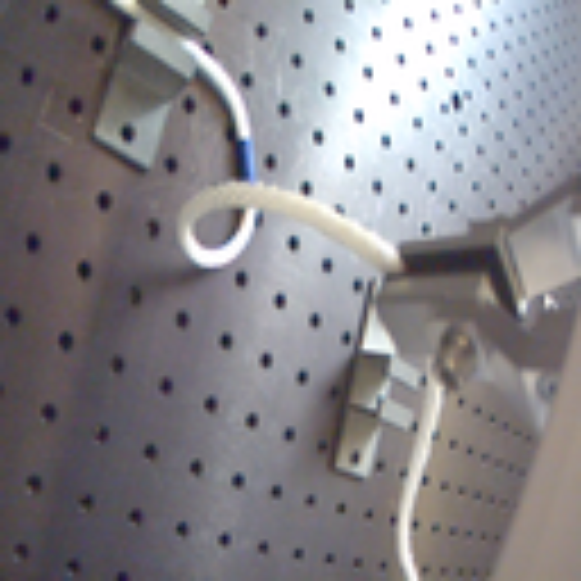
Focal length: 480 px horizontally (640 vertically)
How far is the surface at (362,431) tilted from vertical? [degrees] ~89 deg
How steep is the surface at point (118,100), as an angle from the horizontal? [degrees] ~3 deg
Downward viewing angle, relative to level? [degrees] ~55 deg
